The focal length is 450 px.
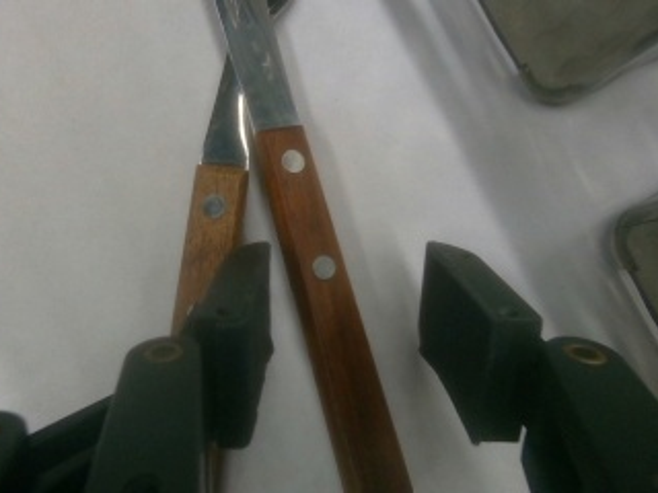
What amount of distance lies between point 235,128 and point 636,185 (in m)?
0.11

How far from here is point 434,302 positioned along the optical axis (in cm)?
8.9

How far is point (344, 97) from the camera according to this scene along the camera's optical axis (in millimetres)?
126

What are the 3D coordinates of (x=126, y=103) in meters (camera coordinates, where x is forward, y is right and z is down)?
(0.124, -0.058, -0.041)

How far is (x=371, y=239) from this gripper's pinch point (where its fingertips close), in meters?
0.02

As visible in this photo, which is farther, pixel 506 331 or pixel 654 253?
pixel 654 253

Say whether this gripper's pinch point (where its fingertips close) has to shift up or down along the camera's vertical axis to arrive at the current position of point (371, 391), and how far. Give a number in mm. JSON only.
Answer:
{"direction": "down", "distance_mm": 29}

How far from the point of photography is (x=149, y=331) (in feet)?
0.39

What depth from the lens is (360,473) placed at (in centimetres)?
10.6

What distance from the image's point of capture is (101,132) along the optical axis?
12.3cm

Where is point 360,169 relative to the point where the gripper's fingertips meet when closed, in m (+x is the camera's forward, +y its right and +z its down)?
(0.011, 0.006, -0.028)

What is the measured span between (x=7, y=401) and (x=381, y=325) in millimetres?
104

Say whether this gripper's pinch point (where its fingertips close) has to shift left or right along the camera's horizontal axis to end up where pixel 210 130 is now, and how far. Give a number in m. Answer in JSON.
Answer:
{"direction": "left", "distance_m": 0.034}

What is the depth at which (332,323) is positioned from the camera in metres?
0.11

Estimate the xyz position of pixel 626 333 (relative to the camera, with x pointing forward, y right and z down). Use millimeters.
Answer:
(122, 79, 23)

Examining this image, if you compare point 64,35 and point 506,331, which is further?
point 64,35

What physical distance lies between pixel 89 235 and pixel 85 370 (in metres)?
0.04

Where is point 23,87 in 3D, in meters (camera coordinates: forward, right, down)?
(0.123, -0.088, -0.046)

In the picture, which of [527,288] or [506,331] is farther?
[527,288]

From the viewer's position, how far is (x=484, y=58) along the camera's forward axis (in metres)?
0.13

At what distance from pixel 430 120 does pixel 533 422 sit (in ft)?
0.28

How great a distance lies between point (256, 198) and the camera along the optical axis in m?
0.12

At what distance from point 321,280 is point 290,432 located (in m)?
0.04

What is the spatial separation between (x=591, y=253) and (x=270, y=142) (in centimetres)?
9.1

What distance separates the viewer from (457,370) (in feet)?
0.26
